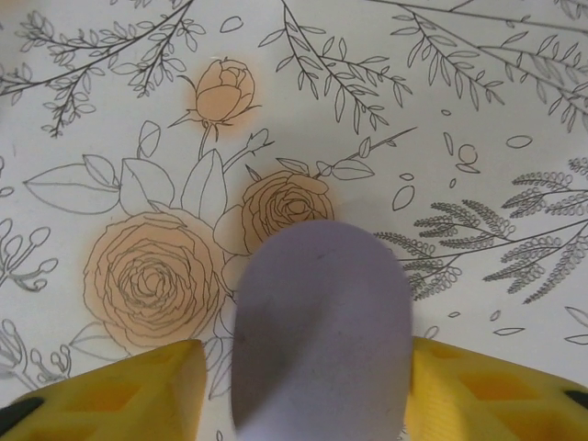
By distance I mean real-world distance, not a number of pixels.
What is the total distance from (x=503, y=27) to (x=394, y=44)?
3.5cm

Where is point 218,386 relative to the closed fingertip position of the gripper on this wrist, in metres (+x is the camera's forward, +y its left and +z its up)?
(0.007, 0.023, -0.011)

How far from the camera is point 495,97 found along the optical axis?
107 millimetres

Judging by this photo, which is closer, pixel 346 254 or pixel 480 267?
pixel 346 254

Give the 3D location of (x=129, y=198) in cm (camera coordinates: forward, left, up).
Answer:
(10.0, 4.7, 0.6)

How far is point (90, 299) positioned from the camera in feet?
0.32

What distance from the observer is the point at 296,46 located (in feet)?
0.34

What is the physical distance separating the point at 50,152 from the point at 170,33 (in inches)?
1.87

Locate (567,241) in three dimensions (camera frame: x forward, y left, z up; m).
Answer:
(0.107, -0.082, -0.006)

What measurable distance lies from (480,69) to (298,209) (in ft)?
0.23

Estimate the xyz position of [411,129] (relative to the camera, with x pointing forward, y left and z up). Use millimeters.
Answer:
(105, -34, 27)

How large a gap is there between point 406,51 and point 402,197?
4.3 cm

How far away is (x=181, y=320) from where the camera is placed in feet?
0.33

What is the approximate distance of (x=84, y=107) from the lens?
3.93 inches

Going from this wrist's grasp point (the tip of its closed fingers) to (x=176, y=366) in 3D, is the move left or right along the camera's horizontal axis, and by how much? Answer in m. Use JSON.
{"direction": "left", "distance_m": 0.027}

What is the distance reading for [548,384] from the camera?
66mm

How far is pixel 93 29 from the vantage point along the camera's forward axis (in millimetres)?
101

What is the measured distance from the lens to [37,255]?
9.8cm

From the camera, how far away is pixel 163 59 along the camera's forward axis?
0.10 m

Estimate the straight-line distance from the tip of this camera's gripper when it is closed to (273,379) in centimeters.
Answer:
1.7

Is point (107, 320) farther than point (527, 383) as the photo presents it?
Yes

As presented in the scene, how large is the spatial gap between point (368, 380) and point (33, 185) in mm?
102

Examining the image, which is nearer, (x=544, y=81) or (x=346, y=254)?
(x=346, y=254)

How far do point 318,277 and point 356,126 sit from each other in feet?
0.16
